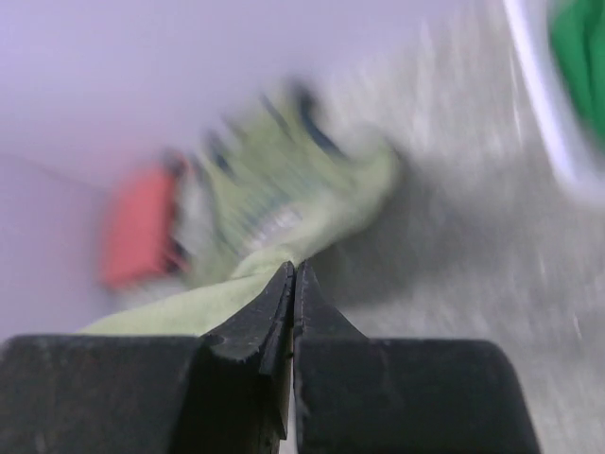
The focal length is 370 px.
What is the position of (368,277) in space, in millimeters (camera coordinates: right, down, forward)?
(74, 67, 475)

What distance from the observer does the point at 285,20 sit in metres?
0.515

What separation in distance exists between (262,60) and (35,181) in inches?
23.82

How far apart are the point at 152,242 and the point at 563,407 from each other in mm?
676

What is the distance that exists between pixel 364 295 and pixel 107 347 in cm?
45.4

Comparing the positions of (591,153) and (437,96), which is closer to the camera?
(591,153)

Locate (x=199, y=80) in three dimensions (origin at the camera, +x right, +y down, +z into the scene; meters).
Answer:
(-0.184, -0.241, 0.616)

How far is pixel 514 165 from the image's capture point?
0.405m

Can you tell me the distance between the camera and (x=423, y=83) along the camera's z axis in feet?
1.621

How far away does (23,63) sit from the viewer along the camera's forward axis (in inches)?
21.88

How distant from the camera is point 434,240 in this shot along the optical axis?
1.432 ft

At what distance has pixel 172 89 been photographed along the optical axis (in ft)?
2.065

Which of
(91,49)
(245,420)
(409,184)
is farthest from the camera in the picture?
(91,49)

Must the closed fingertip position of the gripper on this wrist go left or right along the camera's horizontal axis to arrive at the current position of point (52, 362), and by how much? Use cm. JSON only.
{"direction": "left", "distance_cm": 1.7}

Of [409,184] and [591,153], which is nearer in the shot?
[591,153]

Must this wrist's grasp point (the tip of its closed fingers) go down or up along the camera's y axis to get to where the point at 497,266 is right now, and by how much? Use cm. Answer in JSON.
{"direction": "down", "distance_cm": 2.5}

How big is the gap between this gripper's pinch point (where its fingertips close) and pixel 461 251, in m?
0.320

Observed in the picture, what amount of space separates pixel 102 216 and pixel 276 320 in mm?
974

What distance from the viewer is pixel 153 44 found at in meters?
0.539

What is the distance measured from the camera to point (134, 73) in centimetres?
58.8

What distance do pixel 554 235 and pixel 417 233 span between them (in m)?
0.141

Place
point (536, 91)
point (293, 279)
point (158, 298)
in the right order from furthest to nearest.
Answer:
point (158, 298)
point (536, 91)
point (293, 279)

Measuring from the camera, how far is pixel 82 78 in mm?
590

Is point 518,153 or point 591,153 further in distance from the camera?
point 518,153

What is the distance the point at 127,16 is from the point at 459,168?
1.563ft

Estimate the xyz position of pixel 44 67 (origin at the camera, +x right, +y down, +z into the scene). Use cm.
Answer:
(-40.8, -24.2, 56.5)

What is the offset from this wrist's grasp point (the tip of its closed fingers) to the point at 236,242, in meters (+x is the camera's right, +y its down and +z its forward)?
(-0.119, 0.011, 0.482)
